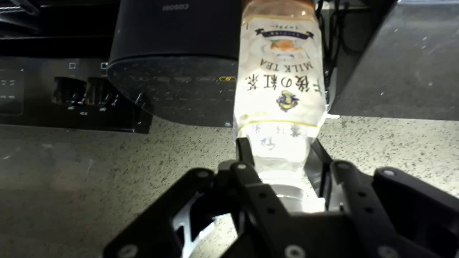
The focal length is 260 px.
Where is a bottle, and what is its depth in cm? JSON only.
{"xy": [279, 101], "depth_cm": 16.2}
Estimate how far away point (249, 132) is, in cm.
16.4
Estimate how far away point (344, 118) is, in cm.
53.7
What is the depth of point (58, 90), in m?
0.494
